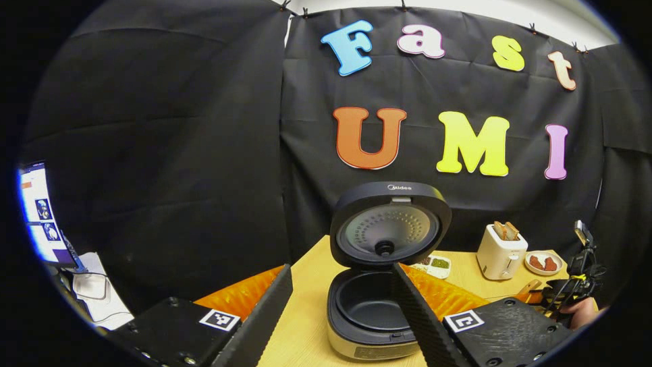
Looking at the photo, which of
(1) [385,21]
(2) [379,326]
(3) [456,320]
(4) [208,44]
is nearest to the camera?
(3) [456,320]

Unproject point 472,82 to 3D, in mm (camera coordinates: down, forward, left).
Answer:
(-505, 683, -630)

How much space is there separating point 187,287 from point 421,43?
5.202 feet

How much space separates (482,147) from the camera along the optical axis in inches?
28.71

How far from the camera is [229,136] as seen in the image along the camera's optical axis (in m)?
0.769

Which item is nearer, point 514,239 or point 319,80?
point 514,239

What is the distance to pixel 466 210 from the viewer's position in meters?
0.767

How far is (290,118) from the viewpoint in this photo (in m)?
0.951

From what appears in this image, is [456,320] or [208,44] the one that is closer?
[456,320]

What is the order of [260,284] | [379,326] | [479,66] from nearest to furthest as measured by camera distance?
[260,284]
[379,326]
[479,66]

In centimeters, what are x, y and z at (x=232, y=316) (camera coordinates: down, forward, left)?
(6.6, 7.0, 4.3)

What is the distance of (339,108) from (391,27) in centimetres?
55.9

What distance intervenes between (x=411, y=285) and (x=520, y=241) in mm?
645

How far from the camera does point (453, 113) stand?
0.754 m

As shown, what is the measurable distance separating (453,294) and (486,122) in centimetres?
94.5

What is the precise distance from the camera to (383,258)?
420 mm

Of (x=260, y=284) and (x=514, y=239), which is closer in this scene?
(x=260, y=284)

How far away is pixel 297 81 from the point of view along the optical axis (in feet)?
2.997

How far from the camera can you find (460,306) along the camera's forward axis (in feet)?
0.241

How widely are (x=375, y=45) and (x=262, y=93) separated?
583mm

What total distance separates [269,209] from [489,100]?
3.780 feet

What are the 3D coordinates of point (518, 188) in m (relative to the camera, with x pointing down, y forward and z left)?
(0.037, 0.668, -0.838)

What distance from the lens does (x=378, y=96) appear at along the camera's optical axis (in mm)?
853
